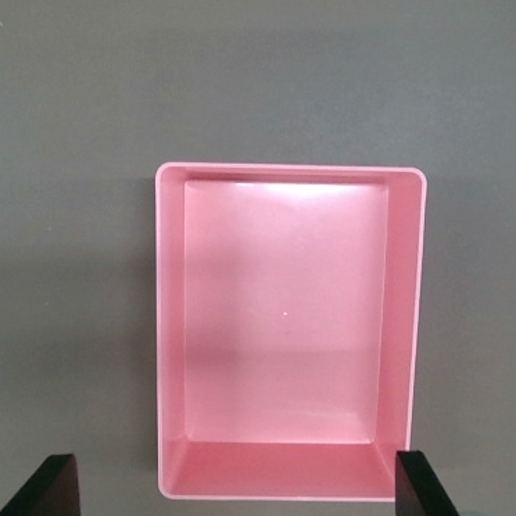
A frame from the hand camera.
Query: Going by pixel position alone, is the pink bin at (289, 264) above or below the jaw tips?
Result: above
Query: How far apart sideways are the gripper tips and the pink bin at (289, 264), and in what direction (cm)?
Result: right by 3.3 centimetres
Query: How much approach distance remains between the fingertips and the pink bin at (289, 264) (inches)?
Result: 16.8 inches
